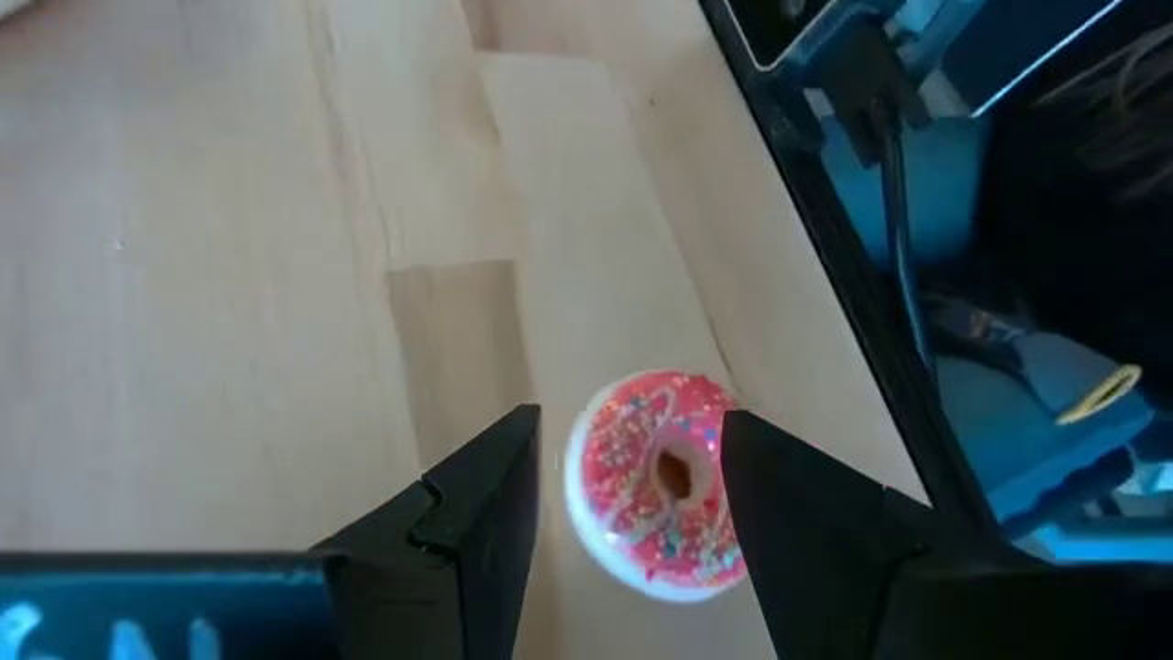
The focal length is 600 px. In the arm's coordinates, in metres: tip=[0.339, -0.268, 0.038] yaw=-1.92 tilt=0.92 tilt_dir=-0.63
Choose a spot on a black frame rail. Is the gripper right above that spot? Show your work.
Black frame rail: at (822, 219)
Going straight down, the gripper lands at: (621, 458)
Offset right in the picture ~ 0.079 m
Offset up in the picture ~ 0.094 m
Picture right, in the arm's axes = (cos(yaw), sin(yaw)) = (cos(-1.92), sin(-1.92)) = (-0.342, -0.940)
Picture up, in the arm's axes = (-sin(yaw), cos(yaw)) = (0.940, -0.342)
Move = offset right * picture right + offset up * picture up = 0.079 * (-0.342, -0.940) + 0.094 * (0.940, -0.342) = (0.061, -0.106) m
Goal = tip + move = (0.339, -0.268) + (0.061, -0.106) = (0.400, -0.374) m
Length of the move = sqrt(0.061**2 + (-0.106)**2) = 0.122 m
Lined up (within 0.02 m)? 0.122 >= 0.02, so no
